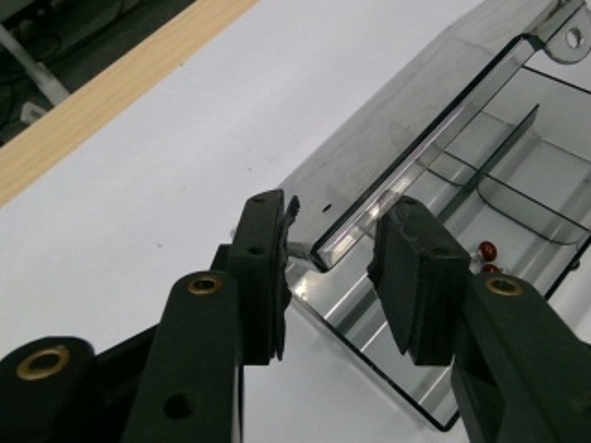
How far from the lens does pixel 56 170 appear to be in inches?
12.77

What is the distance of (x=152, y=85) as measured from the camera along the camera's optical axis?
0.387 m

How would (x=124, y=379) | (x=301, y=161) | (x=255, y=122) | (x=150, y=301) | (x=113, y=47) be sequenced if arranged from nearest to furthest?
(x=124, y=379), (x=150, y=301), (x=301, y=161), (x=255, y=122), (x=113, y=47)

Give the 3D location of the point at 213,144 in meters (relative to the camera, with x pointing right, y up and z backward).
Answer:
(-0.062, 0.058, -0.303)

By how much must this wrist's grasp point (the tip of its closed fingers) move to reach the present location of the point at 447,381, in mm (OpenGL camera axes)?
(63, -76, -83)

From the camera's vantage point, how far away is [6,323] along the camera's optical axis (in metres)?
0.263

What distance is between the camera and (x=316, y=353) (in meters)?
0.215

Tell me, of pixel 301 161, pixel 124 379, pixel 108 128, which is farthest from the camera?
pixel 108 128

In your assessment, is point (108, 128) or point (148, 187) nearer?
point (148, 187)

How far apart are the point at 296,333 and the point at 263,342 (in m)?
0.144

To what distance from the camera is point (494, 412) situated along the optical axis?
68 mm

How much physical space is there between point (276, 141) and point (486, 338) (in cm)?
24.4

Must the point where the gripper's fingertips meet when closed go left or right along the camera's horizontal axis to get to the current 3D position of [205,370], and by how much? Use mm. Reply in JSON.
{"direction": "left", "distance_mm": 24}

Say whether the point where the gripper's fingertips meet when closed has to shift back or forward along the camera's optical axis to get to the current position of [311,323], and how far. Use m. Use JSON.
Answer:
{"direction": "forward", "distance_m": 0.112}

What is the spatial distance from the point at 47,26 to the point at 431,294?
2.149 meters

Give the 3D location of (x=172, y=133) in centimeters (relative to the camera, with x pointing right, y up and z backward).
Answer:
(-9.7, 6.9, -31.7)

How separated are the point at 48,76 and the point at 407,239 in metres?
1.727

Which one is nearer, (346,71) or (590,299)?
(590,299)

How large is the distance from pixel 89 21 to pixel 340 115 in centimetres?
182.2

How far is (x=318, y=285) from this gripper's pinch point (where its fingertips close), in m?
0.125

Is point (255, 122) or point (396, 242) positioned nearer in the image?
point (396, 242)

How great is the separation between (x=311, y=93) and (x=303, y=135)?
0.137 ft

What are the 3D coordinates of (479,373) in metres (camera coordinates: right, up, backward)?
(0.034, -0.028, -0.073)

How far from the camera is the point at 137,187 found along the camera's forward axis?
11.73 inches

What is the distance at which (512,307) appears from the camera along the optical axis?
2.64 inches

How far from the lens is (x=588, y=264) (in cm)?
20.8

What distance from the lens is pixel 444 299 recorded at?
79mm
